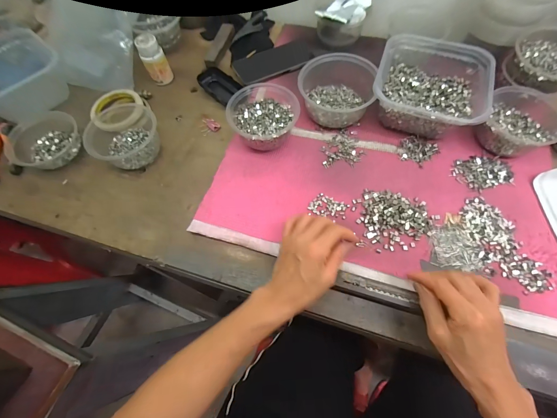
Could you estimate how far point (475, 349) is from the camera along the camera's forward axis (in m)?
0.259

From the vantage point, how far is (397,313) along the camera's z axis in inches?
14.14

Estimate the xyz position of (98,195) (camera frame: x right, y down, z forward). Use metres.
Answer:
(-0.305, -0.023, 0.460)

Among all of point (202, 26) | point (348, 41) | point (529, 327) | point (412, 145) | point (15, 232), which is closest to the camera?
point (529, 327)

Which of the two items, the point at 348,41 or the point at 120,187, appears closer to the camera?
the point at 120,187

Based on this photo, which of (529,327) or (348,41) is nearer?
(529,327)

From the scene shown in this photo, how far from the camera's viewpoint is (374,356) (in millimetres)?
824

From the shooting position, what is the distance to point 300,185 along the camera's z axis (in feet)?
1.448

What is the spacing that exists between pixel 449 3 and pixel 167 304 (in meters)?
1.070

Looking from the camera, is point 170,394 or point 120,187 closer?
point 170,394

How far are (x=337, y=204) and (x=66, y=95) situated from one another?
1.902ft

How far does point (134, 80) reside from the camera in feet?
1.800

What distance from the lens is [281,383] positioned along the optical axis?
0.495 m

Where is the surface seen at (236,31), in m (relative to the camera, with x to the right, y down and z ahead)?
(-0.097, -0.405, 0.618)

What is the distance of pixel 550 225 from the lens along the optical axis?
0.393 metres

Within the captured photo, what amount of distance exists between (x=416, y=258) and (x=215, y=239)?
0.292 metres

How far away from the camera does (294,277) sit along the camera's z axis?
31.1 centimetres

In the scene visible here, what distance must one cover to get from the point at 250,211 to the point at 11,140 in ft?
1.472

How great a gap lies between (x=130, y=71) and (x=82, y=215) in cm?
30.3

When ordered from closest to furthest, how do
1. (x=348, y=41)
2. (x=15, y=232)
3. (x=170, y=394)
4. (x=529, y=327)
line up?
1. (x=170, y=394)
2. (x=529, y=327)
3. (x=348, y=41)
4. (x=15, y=232)

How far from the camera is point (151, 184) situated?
0.463 metres

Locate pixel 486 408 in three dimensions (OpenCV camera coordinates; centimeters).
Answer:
(19.8, 18.9, 25.8)

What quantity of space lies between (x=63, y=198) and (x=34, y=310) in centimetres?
36.0
